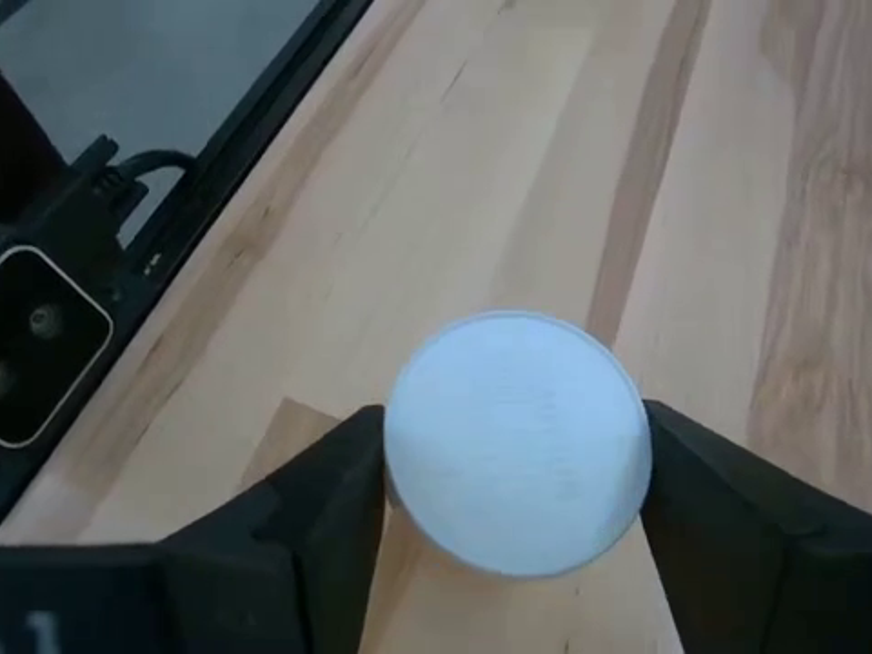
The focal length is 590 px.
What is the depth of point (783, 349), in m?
0.18
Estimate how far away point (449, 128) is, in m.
0.23
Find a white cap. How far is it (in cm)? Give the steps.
Pixel: (515, 424)
Opposite edges: (386, 444), (649, 444)
Span in the image = 649 − 386 = 263 px
Physical span ≈ 4.2 cm
Depth = focal length × physical span / span in the image = 590 × 4.2 / 263 = 9.4 cm
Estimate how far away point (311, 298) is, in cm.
19.2
